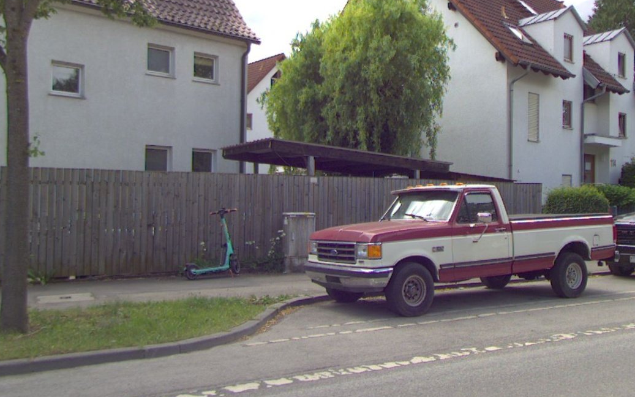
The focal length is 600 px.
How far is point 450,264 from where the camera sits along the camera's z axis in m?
8.70

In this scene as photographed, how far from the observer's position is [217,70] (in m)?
17.9

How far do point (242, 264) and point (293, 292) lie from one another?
2.39m

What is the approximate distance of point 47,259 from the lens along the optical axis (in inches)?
408

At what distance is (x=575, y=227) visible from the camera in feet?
33.0

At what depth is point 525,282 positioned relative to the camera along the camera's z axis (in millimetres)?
11430

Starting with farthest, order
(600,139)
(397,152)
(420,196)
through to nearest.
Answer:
(600,139) → (397,152) → (420,196)

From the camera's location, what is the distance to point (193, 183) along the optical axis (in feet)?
38.1

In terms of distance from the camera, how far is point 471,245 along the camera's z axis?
29.1 feet

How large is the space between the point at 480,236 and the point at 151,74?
11045mm

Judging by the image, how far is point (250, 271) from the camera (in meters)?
11.5

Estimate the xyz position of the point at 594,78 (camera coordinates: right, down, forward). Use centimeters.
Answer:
(1056, -442, 2271)

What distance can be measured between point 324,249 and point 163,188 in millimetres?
3838

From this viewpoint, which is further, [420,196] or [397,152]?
[397,152]

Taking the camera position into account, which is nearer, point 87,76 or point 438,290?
point 438,290

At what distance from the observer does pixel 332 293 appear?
975 cm

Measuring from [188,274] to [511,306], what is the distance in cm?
556

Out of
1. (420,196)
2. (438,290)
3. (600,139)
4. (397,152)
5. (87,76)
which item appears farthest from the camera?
(600,139)

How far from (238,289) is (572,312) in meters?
5.05

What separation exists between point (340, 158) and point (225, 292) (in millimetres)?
7053

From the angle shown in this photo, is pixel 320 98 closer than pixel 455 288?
No

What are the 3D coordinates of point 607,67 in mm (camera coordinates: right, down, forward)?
(12009, -5212, 24600)

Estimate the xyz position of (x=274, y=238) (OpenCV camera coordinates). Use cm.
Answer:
(-88, 77, 1240)
